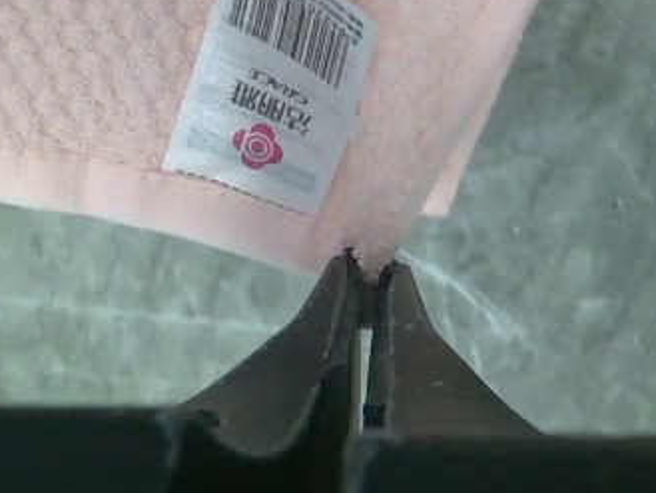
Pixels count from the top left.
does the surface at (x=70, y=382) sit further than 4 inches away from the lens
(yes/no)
yes
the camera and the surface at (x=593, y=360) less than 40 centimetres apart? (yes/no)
yes
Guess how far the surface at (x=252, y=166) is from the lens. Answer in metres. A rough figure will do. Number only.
0.15
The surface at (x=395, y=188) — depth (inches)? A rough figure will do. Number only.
6
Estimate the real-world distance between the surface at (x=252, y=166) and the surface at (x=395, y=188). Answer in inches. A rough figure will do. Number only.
1
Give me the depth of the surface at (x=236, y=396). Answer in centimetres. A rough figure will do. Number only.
9
